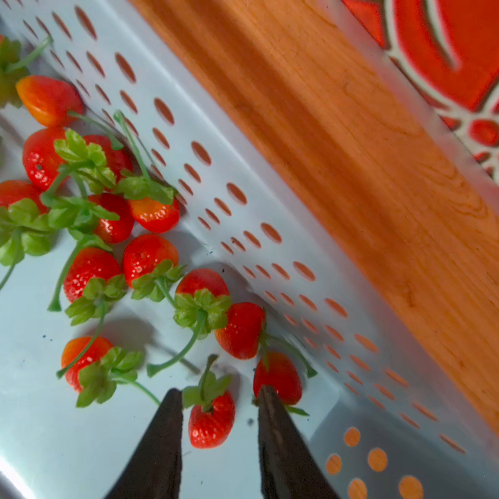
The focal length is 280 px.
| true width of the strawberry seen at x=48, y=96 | 2 cm |
